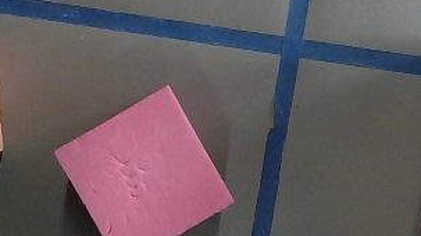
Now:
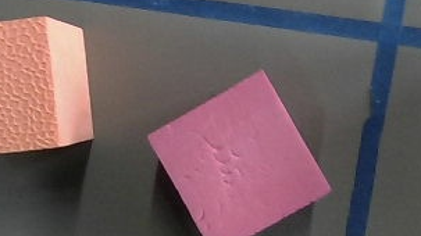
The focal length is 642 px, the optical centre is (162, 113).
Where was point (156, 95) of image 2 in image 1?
[66, 106]
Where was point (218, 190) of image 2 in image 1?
[125, 205]
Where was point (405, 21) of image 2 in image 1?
[306, 35]
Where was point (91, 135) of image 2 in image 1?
[0, 147]
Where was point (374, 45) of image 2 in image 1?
[277, 57]
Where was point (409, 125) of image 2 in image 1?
[310, 135]
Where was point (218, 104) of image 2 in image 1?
[125, 120]
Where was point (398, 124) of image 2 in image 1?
[299, 134]
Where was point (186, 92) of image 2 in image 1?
[97, 104]
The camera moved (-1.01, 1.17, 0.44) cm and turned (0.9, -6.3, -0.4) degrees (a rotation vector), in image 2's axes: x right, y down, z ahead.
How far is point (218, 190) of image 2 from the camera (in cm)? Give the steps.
Match in image 1: (125, 205)
Lens distortion: small
Corrected for the turn = (125, 205) rotated by (-0.9, 6.3, 0.4) degrees = (195, 215)
Disparity in y = 215 − 190 = 25 px
Pixels from centre = 215 − 113 = 102 px
Depth = (focal length × move down − pixels from centre × move ahead) ÷ disparity = (642 × 1.17 − 102 × 0.44) ÷ 25 = (751.14 − 44.88) ÷ 25 = 706.26 ÷ 25 = 28.3 cm
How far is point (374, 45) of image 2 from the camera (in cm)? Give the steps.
Match in image 1: (277, 57)
Lens distortion: small
Corrected for the turn = (277, 57) rotated by (-0.9, 6.3, 0.4) degrees = (352, 67)
Disparity in x = 352 − 374 = -22 px
Pixels from centre = 352 − 162 = 190 px
Depth = (focal length × move right − pixels from centre × move ahead) ÷ disparity = (642 × (-1.01) − 190 × 0.44) ÷ (-22) = (-648.42 − 83.6) ÷ (-22) = -732.02 ÷ (-22) = 33.3 cm
